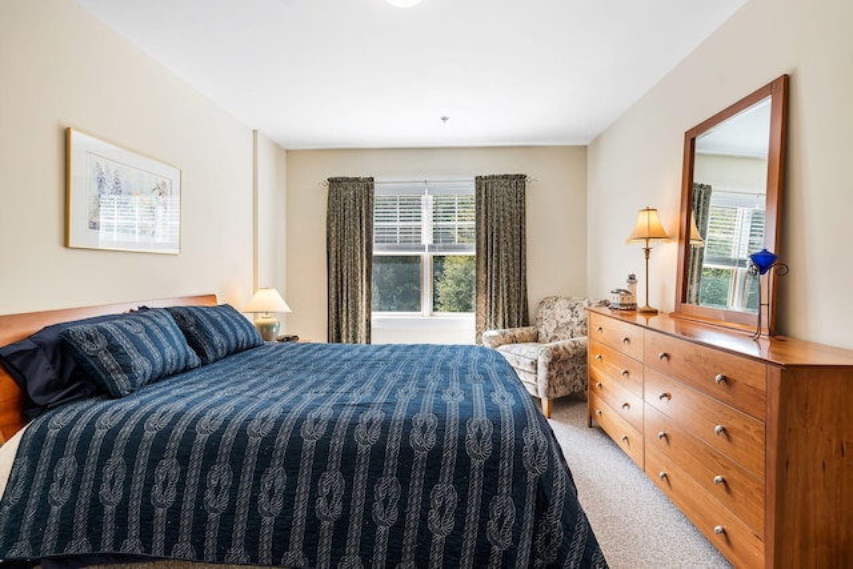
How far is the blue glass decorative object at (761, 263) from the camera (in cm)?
175.8
